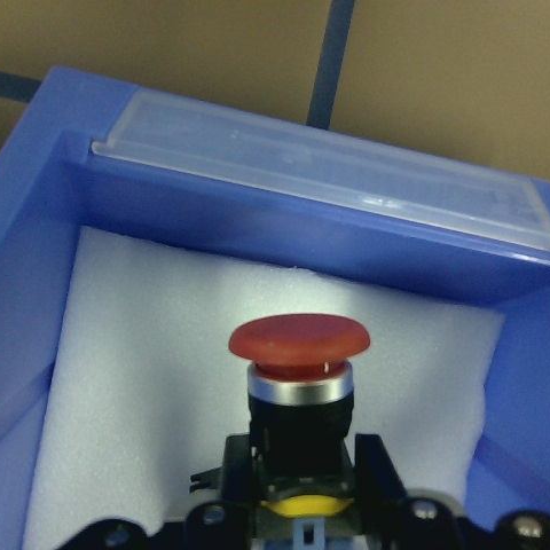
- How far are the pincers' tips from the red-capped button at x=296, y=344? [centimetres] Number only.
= 4.7
